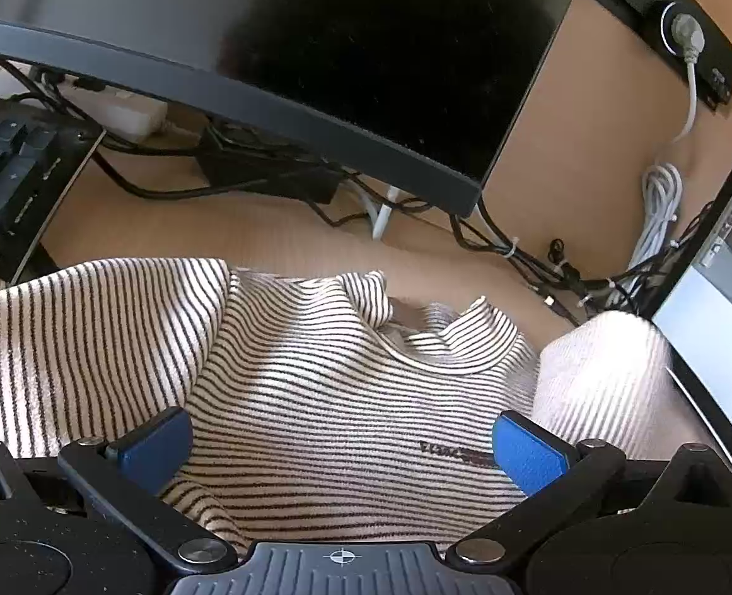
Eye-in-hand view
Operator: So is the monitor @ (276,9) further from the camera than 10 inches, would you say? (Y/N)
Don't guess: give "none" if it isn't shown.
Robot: N
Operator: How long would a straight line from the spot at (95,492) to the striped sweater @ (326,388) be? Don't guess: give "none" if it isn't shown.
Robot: 5.3 inches
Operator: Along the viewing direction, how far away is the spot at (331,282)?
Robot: 9.4 inches
